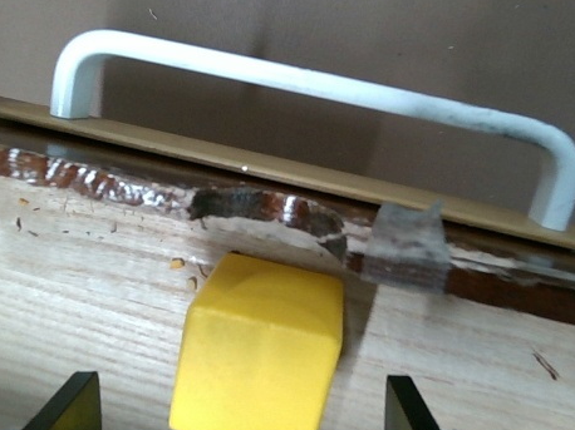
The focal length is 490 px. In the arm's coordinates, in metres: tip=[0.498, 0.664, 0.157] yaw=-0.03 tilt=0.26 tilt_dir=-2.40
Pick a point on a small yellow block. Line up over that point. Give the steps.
Small yellow block: pixel (264, 327)
Going straight down, the gripper lands at: (247, 386)
Gap right in the image ≈ 0.007 m
Gap up in the image ≈ 0.025 m
Image right, in the arm's axes = (cos(yaw), sin(yaw)) = (cos(-0.03), sin(-0.03)) = (1.000, -0.030)
Image up, in the arm's axes = (-sin(yaw), cos(yaw)) = (0.030, 1.000)
Move = gap right × image right + gap up × image up = 0.007 × (1.000, -0.030) + 0.025 × (0.030, 1.000) = (0.008, 0.025) m
Target = tip + move = (0.498, 0.664) + (0.008, 0.025) = (0.506, 0.689) m
Distance to move = √(0.008² + 0.025²) = 0.026 m
Lined up before the move (within 0.02 m)? 0.026 ≥ 0.02, so no
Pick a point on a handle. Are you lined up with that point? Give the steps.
Handle: pixel (84, 54)
Going straight down, the gripper lands at: (247, 386)
Gap right in the image ≈ -0.053 m
Gap up in the image ≈ 0.107 m
Image right, in the arm's axes = (cos(yaw), sin(yaw)) = (cos(-0.03), sin(-0.03)) = (1.000, -0.030)
Image up, in the arm's axes = (-sin(yaw), cos(yaw)) = (0.030, 1.000)
Move = gap right × image right + gap up × image up = -0.053 × (1.000, -0.030) + 0.107 × (0.030, 1.000) = (-0.050, 0.109) m
Target = tip + move = (0.498, 0.664) + (-0.050, 0.109) = (0.448, 0.773) m
Distance to move = √((-0.050)² + 0.109²) = 0.120 m
Lined up (within 0.02 m)? 0.120 ≥ 0.02, so no
